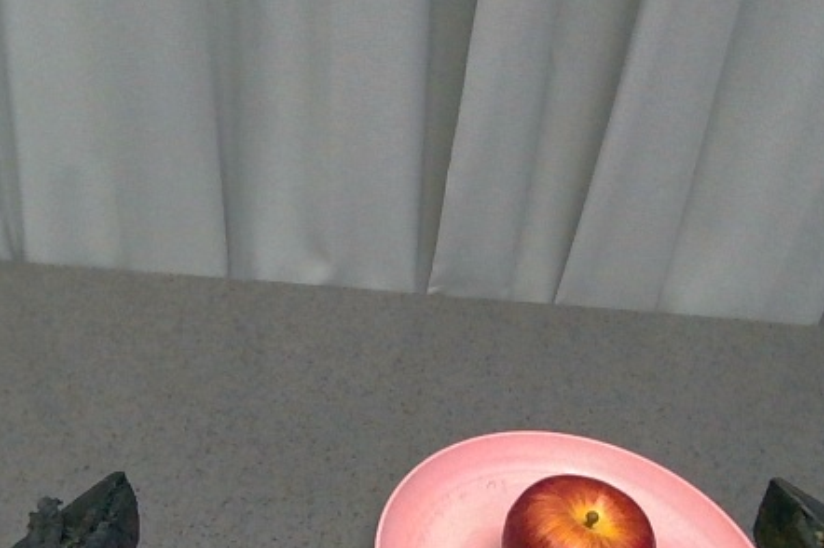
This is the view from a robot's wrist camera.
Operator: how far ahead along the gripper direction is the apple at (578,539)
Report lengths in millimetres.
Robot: 200
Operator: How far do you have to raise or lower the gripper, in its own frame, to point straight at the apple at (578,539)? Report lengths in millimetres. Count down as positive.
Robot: 195
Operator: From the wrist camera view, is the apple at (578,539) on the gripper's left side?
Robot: No.
